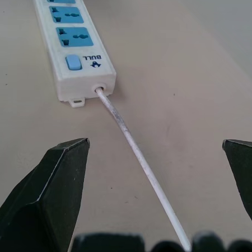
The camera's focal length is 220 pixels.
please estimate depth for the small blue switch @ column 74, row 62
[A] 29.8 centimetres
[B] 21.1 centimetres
[B]
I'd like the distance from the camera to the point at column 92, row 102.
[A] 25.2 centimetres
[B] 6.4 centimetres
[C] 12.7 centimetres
[A]
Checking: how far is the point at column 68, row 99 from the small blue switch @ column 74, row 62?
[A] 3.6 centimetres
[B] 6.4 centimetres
[A]
